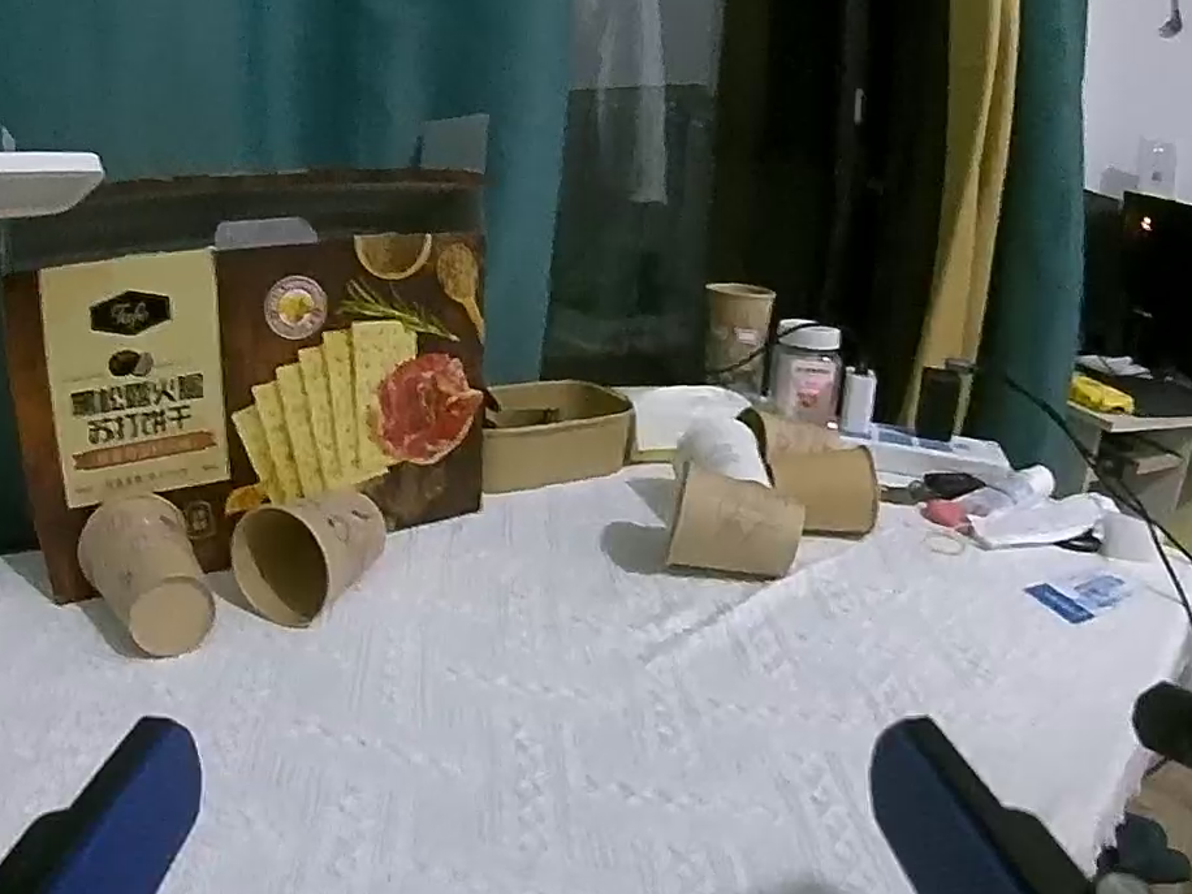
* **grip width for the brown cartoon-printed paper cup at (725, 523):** 62 mm
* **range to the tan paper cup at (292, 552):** 494 mm
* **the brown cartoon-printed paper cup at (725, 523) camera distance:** 517 mm
